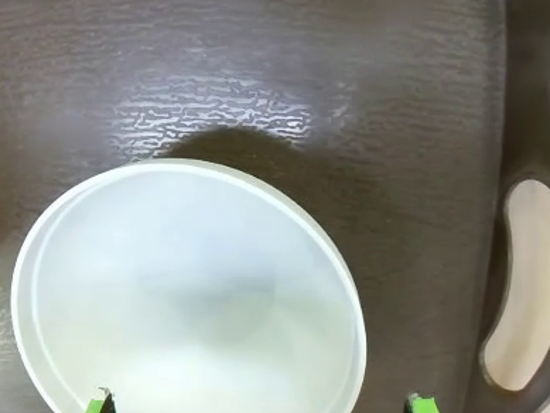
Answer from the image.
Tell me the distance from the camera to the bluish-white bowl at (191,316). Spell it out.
nineteen centimetres
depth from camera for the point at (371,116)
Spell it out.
eighteen centimetres
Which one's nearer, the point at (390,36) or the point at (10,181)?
the point at (390,36)
